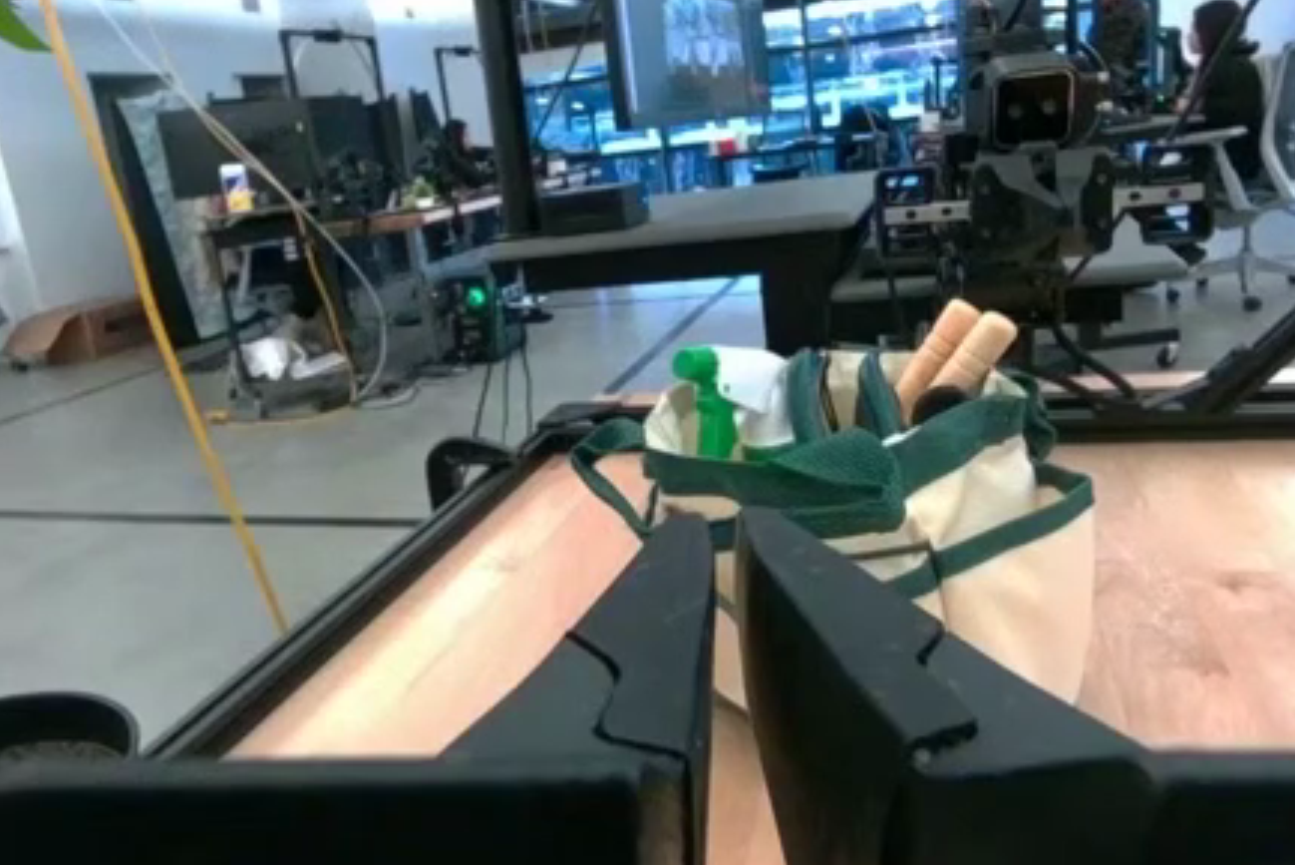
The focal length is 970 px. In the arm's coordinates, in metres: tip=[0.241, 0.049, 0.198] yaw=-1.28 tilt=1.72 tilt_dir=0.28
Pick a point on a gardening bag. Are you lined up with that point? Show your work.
Gardening bag: pixel (943, 501)
Spot straight below the gripper: below the image
Offset right in the image ≈ 0.088 m
Offset up in the image ≈ 0.206 m
Image right, in the arm's axes = (cos(yaw), sin(yaw)) = (cos(-1.28), sin(-1.28)) = (0.287, -0.958)
Image up, in the arm's axes = (-sin(yaw), cos(yaw)) = (0.958, 0.287)
Move = offset right * image right + offset up * image up = 0.088 * (0.287, -0.958) + 0.206 * (0.958, 0.287) = (0.223, -0.025) m
New position = tip + move = (0.241, 0.049) + (0.223, -0.025) = (0.464, 0.024) m
Length of the move = sqrt(0.223^2 + (-0.025)^2) = 0.224 m
Lined up (within 0.02 m)? 0.224 >= 0.02, so no
